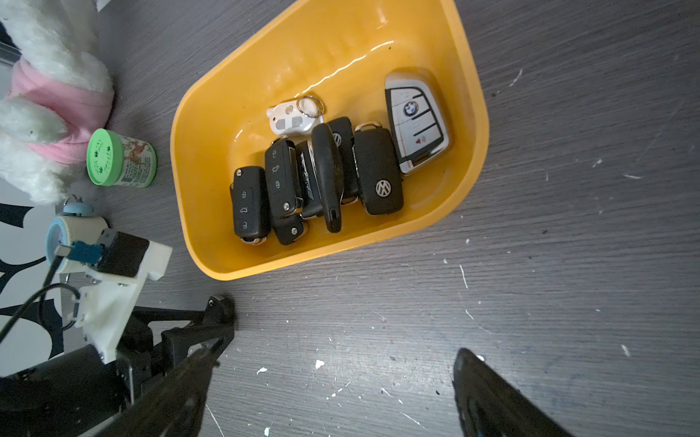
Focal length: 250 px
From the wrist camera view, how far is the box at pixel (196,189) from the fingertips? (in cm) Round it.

22 cm

